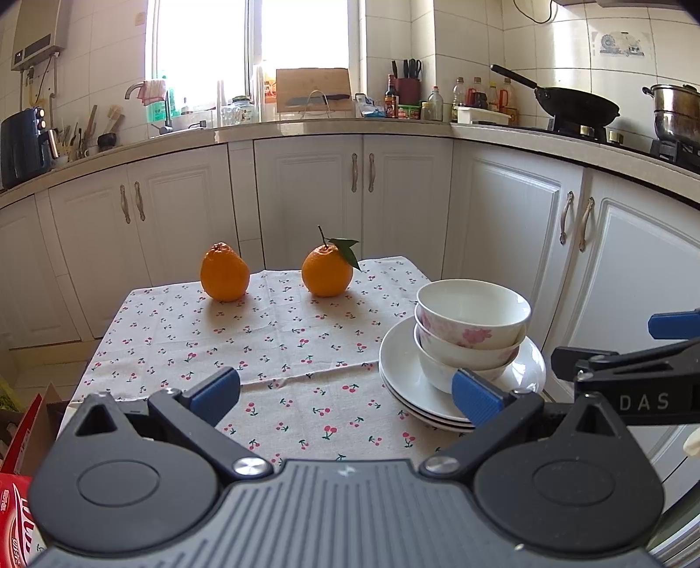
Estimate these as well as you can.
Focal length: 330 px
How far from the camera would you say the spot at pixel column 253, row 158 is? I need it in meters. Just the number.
1.007
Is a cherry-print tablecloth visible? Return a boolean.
true
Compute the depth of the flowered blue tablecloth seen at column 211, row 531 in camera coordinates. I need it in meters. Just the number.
no flowered blue tablecloth in this image
